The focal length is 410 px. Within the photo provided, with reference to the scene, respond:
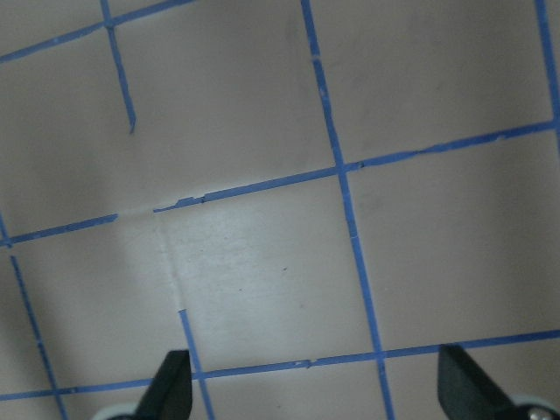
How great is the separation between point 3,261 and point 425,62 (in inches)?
24.97

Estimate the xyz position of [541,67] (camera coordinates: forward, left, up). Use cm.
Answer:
(42.7, -27.5, 15.2)

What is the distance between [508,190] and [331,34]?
26.6 centimetres

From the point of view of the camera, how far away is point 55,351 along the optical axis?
0.608 meters

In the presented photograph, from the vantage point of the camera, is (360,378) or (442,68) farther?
(360,378)

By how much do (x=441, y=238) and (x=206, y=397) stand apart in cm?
38.8

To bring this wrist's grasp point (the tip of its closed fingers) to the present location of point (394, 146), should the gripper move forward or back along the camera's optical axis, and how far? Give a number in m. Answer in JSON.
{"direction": "forward", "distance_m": 0.308}

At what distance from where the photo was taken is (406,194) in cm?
47.6

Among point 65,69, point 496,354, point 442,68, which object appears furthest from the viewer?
point 65,69

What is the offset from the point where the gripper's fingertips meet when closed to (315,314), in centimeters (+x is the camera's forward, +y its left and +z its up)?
(36.3, -3.2, -7.5)

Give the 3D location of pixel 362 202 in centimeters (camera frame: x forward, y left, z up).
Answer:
(48.7, -9.8, 1.1)

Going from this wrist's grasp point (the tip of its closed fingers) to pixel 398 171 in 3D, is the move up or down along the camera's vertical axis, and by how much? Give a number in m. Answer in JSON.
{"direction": "up", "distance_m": 0.105}

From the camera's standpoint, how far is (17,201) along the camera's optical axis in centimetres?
57.3

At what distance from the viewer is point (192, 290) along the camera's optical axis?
549 millimetres

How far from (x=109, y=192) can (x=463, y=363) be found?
511 millimetres

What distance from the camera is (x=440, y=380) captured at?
144mm

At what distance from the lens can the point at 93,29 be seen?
19.92 inches

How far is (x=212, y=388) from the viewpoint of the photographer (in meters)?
0.571

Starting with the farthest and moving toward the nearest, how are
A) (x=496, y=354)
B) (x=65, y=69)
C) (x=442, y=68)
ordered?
(x=65, y=69) → (x=496, y=354) → (x=442, y=68)

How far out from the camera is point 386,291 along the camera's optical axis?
0.501 metres

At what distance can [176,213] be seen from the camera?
533mm

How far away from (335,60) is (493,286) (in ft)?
1.053

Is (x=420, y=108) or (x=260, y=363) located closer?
(x=420, y=108)

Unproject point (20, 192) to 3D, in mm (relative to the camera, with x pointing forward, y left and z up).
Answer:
(569, 366, 27)

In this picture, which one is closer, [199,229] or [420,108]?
[420,108]

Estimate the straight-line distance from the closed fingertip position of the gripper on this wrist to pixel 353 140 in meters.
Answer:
0.353

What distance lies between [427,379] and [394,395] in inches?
1.87
